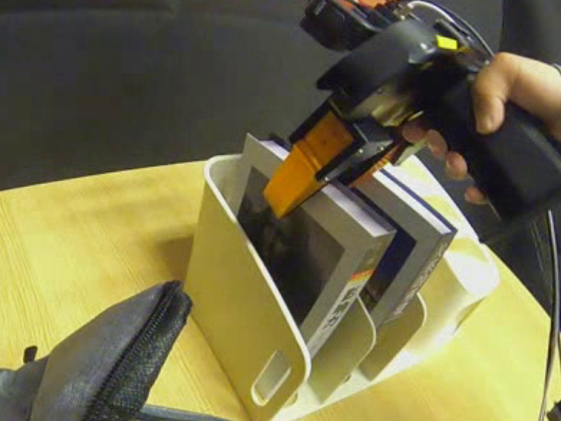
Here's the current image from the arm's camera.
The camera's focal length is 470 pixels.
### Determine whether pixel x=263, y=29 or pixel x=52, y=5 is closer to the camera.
pixel x=52, y=5

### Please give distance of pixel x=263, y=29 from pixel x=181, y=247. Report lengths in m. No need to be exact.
0.40

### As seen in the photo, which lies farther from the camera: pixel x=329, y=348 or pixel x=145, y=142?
pixel x=145, y=142

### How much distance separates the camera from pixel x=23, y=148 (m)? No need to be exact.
0.57

